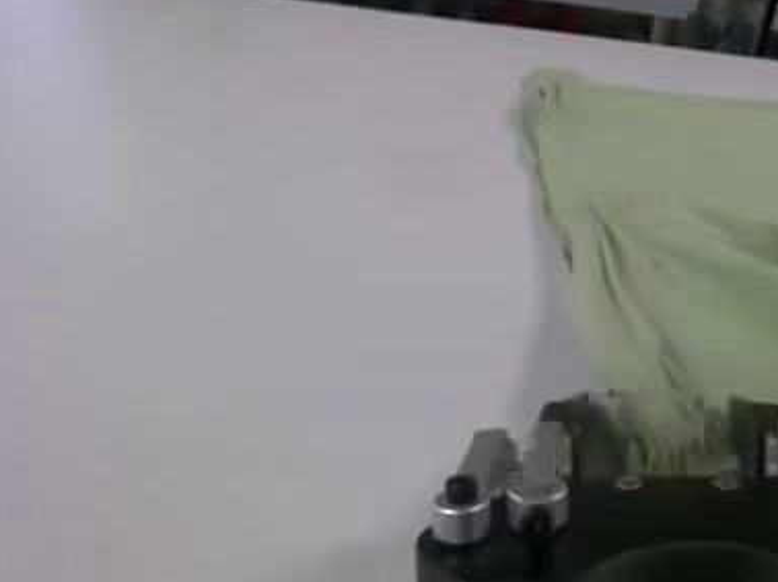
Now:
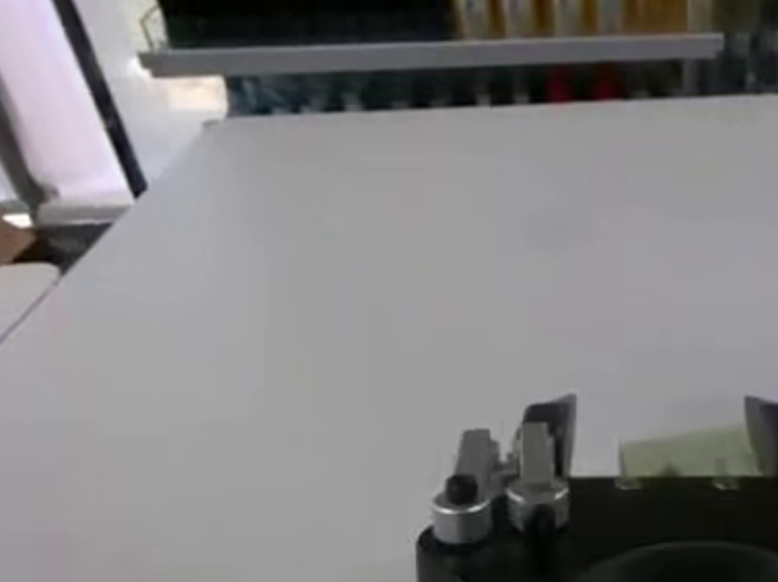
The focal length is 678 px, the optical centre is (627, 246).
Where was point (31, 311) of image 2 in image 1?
out of view
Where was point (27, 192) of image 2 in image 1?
out of view
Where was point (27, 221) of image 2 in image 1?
out of view
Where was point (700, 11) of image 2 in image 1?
out of view
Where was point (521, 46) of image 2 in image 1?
out of view
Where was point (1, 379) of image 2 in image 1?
out of view
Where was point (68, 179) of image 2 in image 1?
out of view
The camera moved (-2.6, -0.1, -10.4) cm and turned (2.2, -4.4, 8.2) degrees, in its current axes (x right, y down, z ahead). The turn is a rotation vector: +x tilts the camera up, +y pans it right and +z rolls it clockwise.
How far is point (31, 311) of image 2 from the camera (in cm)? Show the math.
Match in image 1: out of view, so can't triangulate
Depth by eye: about 34.0 cm
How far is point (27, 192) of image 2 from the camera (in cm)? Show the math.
Match in image 1: out of view, so can't triangulate
Depth by eye: about 165.8 cm
